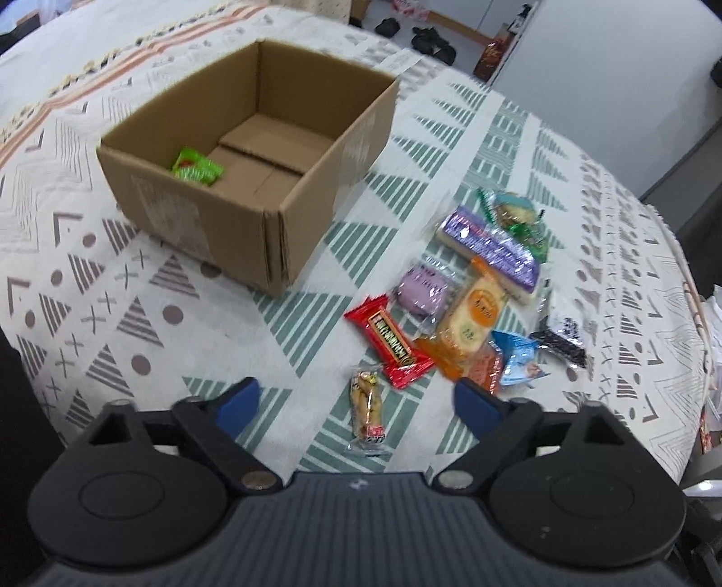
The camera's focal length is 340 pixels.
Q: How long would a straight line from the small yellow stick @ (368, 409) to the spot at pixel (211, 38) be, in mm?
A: Approximately 627 millimetres.
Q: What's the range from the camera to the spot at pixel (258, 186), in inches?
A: Estimated at 10.7 inches.
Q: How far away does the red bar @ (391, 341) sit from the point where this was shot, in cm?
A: 23.2 centimetres or so.
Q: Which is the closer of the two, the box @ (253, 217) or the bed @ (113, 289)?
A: The closer one is the box.
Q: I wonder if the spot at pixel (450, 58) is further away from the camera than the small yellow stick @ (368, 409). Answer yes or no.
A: yes
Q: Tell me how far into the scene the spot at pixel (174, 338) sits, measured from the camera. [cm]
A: That's 21.3 centimetres.
